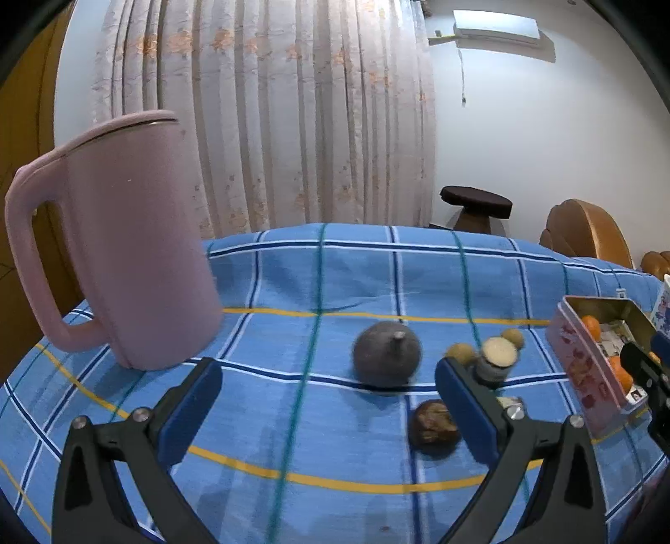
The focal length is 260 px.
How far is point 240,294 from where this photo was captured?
0.922 feet

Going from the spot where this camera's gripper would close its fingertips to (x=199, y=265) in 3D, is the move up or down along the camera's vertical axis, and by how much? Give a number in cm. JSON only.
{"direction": "up", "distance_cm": 5.4}

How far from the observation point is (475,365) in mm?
174

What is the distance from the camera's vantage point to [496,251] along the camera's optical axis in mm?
249

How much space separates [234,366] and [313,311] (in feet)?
0.320

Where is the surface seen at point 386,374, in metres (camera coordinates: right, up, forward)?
(0.039, -0.059, 0.163)

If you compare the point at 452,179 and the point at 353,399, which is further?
the point at 452,179

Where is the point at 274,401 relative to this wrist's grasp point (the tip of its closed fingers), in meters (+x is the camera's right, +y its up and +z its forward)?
(-0.038, -0.048, 0.038)

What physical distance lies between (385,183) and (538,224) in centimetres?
161.1

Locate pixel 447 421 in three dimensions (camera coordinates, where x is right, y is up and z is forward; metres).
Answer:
(0.074, -0.083, 0.130)

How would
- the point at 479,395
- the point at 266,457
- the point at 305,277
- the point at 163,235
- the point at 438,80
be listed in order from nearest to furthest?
the point at 479,395, the point at 266,457, the point at 163,235, the point at 305,277, the point at 438,80

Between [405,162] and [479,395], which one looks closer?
[479,395]

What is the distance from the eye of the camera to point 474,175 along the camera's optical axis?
6.425 ft

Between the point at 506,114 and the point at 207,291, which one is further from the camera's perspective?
the point at 506,114

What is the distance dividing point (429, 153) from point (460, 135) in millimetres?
390

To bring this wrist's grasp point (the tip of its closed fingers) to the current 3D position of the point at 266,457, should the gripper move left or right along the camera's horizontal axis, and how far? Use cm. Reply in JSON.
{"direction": "left", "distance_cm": 3.8}

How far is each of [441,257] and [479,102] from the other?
243.6 centimetres

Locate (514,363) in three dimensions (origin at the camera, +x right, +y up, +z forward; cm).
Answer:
(14.4, -6.0, 15.3)

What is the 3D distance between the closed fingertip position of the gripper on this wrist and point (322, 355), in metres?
0.081

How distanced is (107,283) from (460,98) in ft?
8.770

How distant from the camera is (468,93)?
157.2 centimetres

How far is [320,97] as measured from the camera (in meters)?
0.974

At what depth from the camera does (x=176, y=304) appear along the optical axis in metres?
0.191

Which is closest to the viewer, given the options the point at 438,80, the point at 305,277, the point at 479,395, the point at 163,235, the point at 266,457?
the point at 479,395

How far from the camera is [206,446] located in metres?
0.134

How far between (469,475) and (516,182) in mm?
2530

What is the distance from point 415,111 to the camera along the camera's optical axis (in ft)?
5.241
